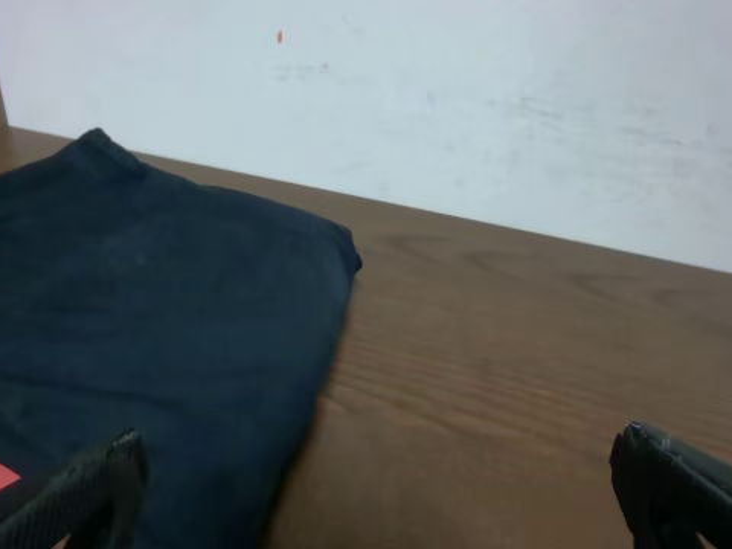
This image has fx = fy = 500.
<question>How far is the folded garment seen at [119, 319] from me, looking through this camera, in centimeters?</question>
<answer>That's 26.2 centimeters.</answer>
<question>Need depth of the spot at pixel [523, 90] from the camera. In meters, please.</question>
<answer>The spot at pixel [523, 90] sits about 0.537 meters away.</answer>
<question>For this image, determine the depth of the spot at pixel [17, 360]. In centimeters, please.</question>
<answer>Maybe 23.0 centimeters.</answer>
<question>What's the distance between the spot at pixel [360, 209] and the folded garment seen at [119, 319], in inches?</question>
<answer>They're about 14.5 inches apart.</answer>
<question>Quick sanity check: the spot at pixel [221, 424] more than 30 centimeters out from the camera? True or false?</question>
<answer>false</answer>
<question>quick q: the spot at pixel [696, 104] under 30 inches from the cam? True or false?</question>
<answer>true</answer>
